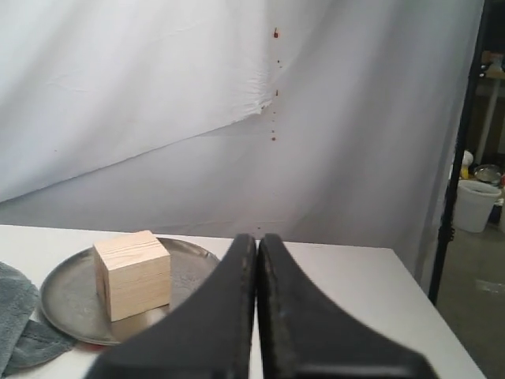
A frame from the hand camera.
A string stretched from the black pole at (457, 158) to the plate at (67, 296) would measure 923 mm.
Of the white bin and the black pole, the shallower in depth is the black pole.
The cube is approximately 102 mm in width.
